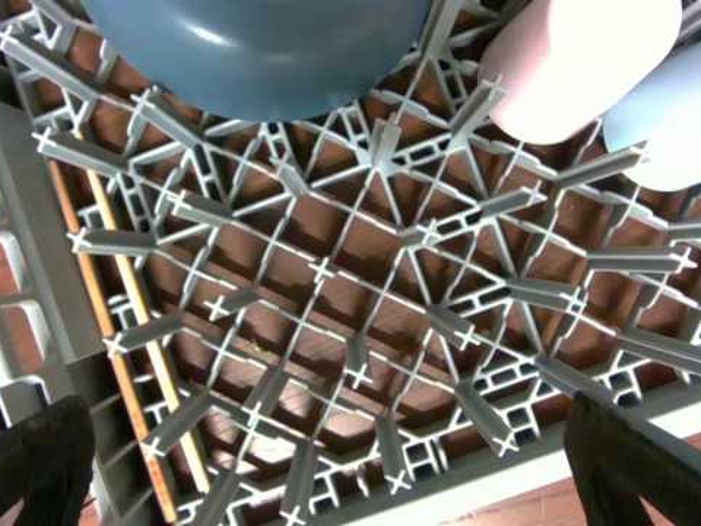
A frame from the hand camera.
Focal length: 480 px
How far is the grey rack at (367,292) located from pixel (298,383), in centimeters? 7 cm
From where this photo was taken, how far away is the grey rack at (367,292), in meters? 0.32 m
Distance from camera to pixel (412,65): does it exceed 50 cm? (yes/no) no
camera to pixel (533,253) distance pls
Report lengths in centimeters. 29 cm
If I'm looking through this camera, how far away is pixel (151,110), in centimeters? 29 cm
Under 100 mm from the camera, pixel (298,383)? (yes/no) no
